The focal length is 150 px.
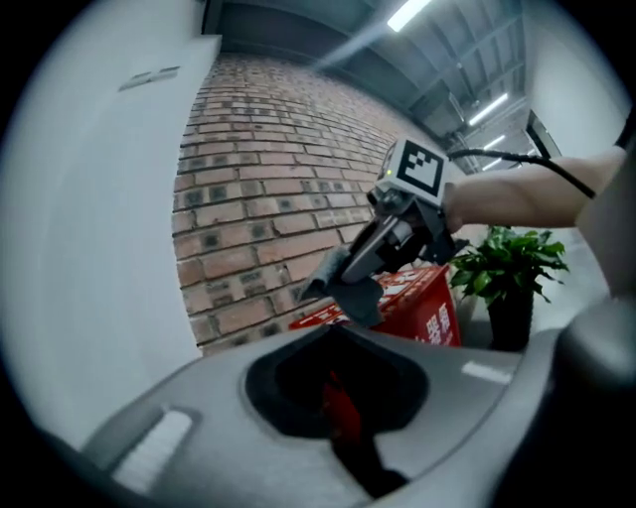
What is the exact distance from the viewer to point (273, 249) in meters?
0.353

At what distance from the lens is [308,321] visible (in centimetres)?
28.6

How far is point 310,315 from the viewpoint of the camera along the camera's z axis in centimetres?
32.0

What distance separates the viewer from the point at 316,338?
91mm

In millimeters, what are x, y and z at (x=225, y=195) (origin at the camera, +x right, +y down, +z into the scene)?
(-251, -143, 329)

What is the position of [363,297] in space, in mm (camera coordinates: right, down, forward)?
(53, 61, 192)

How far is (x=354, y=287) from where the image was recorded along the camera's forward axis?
19.1 centimetres

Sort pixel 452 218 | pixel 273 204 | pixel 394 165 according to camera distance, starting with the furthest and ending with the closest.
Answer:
1. pixel 273 204
2. pixel 452 218
3. pixel 394 165

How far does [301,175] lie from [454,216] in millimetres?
434

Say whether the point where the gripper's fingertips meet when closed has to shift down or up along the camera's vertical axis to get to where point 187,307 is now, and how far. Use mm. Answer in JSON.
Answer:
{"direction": "down", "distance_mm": 61}

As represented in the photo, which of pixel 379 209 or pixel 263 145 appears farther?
pixel 263 145

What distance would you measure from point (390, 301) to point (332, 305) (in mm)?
145

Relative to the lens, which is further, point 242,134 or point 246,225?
point 242,134

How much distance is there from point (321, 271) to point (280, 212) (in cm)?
27.3

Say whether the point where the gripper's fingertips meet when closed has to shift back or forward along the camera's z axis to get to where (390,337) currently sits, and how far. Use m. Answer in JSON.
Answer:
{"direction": "back", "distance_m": 0.031}

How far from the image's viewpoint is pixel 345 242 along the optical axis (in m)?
0.453

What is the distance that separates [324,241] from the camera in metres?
0.421

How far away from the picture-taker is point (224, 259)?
0.296 metres

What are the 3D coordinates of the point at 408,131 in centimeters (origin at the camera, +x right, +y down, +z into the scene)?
(105.0, -148.4, 138.8)

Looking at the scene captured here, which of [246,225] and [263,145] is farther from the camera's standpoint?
[263,145]

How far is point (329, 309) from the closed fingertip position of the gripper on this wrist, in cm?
23.1

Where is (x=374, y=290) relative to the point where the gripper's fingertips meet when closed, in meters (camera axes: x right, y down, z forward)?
(0.061, -0.002, 0.083)

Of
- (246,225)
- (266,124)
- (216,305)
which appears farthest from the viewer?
(266,124)

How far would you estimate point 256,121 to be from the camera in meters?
0.437

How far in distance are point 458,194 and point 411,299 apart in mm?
168

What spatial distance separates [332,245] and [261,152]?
37.8 cm

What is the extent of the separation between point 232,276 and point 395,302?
32.9 cm
